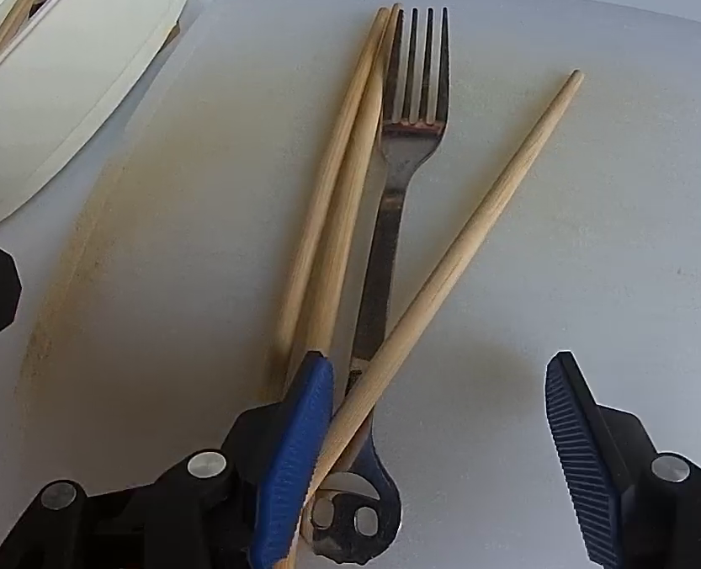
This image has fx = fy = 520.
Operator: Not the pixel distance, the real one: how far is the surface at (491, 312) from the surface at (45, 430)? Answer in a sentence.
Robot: The straight-line distance between the surface at (491, 312) and the surface at (45, 430) is 166 mm.
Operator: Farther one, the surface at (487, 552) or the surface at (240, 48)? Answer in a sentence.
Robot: Comparing the surface at (487, 552) with the surface at (240, 48), the object at greater depth is the surface at (240, 48).
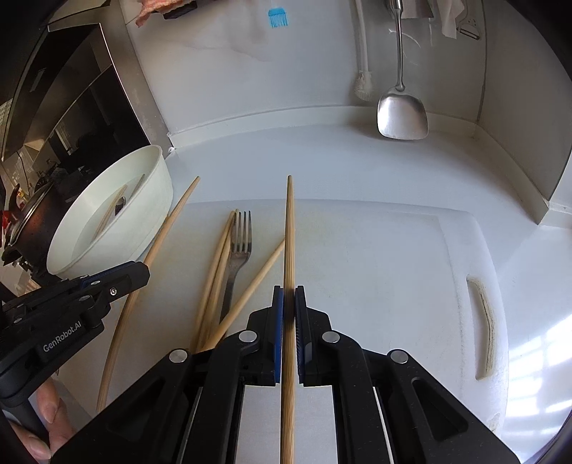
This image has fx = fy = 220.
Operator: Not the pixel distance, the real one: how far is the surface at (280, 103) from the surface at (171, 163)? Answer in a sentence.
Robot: The straight-line distance between the surface at (280, 103) and the surface at (171, 163) is 273 mm.
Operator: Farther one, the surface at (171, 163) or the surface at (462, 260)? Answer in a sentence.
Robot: Comparing the surface at (171, 163) with the surface at (462, 260), the object at greater depth is the surface at (171, 163).
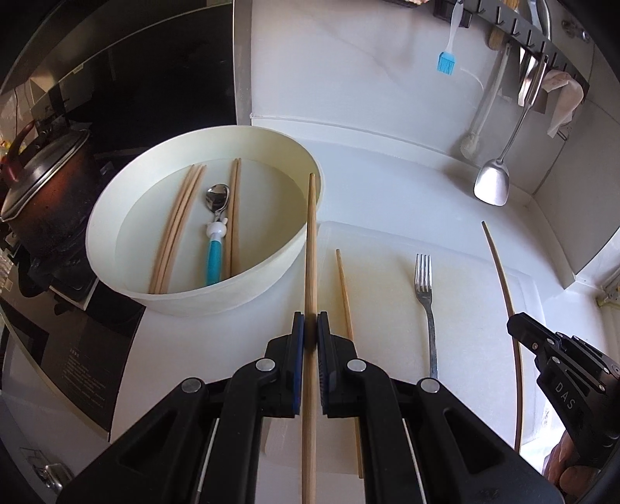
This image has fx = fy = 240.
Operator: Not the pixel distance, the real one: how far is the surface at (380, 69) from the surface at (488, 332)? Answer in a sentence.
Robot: The straight-line distance between the surface at (380, 69) and the surface at (488, 332) is 456 mm.
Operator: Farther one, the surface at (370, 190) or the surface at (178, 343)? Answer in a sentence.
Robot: Comparing the surface at (370, 190) with the surface at (178, 343), the object at greater depth is the surface at (370, 190).
